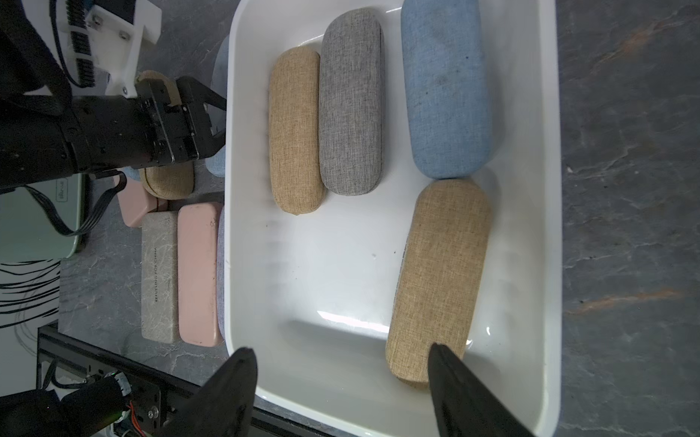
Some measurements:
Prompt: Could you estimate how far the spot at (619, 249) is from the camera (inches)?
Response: about 7.5 inches

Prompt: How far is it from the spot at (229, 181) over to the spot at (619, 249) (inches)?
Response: about 12.4 inches

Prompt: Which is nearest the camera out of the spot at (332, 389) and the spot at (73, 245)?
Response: the spot at (332, 389)

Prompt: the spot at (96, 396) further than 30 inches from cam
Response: no

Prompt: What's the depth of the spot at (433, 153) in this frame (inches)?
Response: about 8.1 inches

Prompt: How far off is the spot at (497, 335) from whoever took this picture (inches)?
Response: about 8.1 inches

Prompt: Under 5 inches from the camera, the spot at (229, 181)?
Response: no

